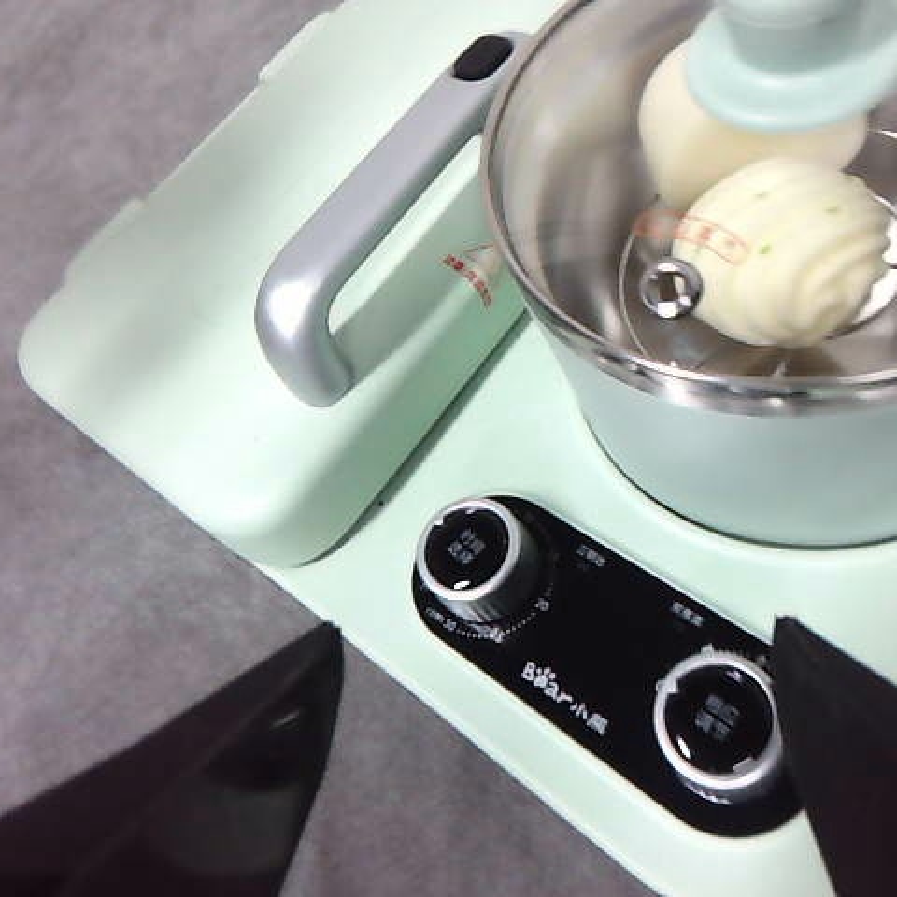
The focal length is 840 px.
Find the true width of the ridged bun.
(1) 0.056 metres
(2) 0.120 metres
1

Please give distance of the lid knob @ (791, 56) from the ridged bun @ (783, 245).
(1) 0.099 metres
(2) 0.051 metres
2

